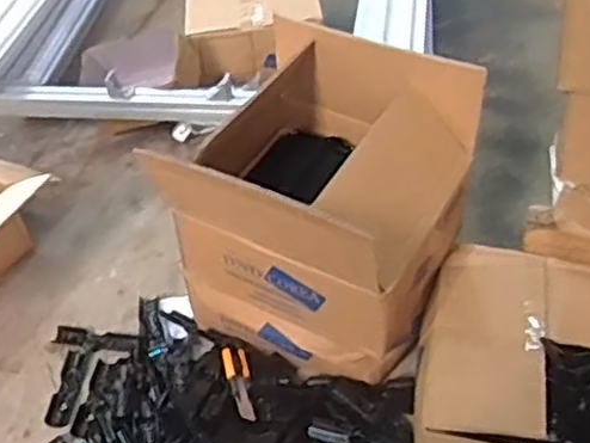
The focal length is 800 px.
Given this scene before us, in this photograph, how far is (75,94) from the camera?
1441mm

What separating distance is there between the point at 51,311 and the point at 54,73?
0.628 meters

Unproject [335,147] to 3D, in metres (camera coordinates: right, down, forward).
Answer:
(0.057, -0.106, 1.153)

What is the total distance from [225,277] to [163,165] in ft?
0.675

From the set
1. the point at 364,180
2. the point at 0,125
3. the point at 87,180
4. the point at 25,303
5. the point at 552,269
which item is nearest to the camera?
the point at 364,180

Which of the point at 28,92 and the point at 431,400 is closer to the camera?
the point at 431,400

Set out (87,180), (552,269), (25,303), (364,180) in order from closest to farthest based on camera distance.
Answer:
(364,180), (552,269), (25,303), (87,180)

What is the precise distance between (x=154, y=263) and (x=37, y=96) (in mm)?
414

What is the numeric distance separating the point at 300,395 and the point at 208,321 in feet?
0.635

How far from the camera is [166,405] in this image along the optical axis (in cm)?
105.9

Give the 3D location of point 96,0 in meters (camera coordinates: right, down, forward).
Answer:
(-0.449, -0.498, 1.816)

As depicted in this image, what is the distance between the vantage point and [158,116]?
1.460 meters

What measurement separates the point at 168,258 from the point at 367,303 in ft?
1.568

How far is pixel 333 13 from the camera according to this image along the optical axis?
76.81 inches

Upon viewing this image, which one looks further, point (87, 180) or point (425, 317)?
point (87, 180)

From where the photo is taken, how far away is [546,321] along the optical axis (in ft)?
3.442

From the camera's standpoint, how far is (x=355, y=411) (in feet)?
3.441

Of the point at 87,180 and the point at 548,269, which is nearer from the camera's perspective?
the point at 548,269

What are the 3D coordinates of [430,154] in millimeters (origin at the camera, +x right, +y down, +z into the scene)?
(172, -85, 1017)

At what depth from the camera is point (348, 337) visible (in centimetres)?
100.6

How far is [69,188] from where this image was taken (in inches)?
57.57

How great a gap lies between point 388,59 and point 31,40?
0.827 metres

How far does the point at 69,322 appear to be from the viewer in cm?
123.5
